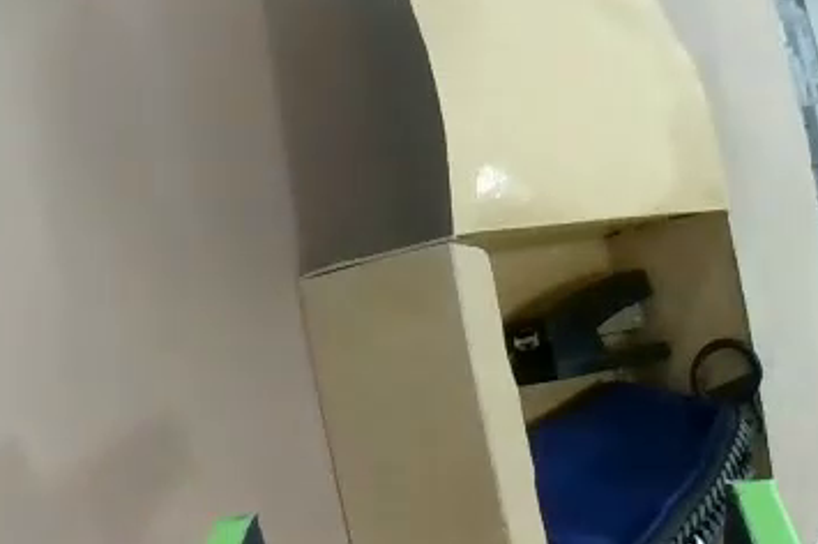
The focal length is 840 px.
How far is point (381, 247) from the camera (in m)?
0.362
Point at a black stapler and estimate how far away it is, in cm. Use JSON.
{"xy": [581, 333], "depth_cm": 42.7}
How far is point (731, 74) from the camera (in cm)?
72.1
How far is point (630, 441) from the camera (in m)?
0.394
